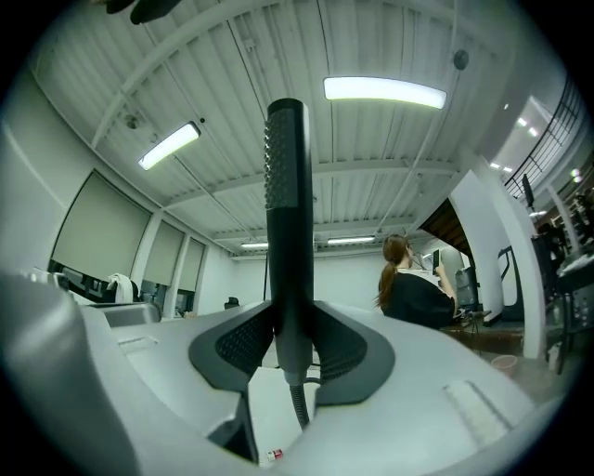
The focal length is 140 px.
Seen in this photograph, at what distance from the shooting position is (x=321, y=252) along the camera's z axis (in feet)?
13.759

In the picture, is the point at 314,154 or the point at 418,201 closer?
the point at 314,154

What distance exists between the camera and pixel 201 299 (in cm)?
320.1

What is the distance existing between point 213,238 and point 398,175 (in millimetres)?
4490

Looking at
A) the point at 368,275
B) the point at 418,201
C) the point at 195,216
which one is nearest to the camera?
the point at 418,201

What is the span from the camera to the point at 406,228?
3136 mm

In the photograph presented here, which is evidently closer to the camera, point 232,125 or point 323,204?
point 232,125

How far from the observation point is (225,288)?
161.98 inches

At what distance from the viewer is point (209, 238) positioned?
353.8 centimetres

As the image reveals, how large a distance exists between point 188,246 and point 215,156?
2.783 metres

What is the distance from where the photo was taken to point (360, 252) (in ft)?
13.015

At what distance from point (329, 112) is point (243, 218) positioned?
8.499 feet

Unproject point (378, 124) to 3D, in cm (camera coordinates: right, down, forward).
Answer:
(93.1, -124.6, 120.9)

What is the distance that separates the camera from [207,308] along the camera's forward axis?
3303mm

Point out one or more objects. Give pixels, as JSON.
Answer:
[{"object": "person", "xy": [410, 288]}]

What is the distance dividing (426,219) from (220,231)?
17.412 ft

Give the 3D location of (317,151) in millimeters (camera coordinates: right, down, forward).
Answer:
(279, -1055, 1618)

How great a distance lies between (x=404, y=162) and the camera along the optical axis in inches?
60.85
